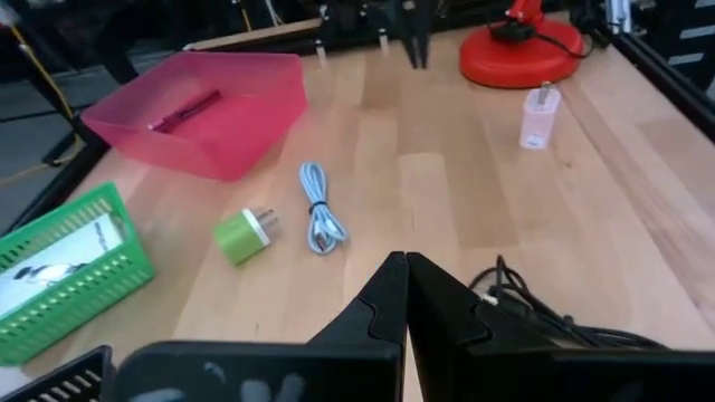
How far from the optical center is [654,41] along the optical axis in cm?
56.3

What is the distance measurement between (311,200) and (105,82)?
12.002 feet

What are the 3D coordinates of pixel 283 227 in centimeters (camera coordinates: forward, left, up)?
(35.0, 7.4, -2.2)

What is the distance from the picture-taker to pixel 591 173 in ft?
1.063

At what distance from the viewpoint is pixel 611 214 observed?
0.951 feet

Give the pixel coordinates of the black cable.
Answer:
(537,318)

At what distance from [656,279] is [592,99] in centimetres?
23.2

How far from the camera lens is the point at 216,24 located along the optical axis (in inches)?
89.55

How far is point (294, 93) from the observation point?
0.470 m

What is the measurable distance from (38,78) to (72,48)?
1230 mm

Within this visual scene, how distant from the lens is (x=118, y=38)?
87.31 inches

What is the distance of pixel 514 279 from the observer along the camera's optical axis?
262mm

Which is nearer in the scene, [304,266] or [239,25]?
[304,266]

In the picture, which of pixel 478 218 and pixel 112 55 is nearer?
pixel 478 218

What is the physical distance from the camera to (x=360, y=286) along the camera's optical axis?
0.287 meters

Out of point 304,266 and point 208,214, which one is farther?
point 208,214

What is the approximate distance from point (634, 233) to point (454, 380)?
0.289m

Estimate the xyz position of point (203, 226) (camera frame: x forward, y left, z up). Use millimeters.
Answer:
(373, 162, -22)
